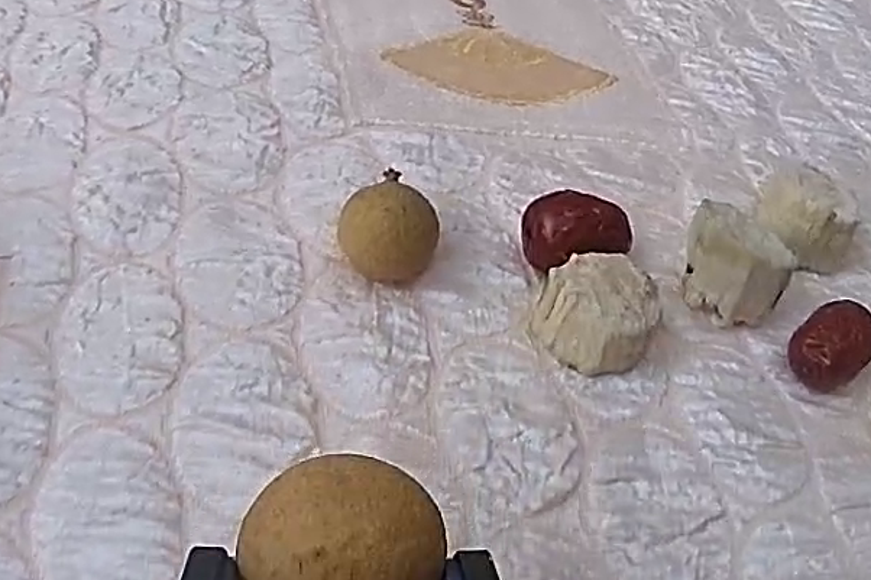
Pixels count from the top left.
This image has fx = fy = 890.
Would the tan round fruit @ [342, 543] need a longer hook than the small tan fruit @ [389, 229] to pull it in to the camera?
no
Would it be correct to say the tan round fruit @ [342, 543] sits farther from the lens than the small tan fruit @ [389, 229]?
no
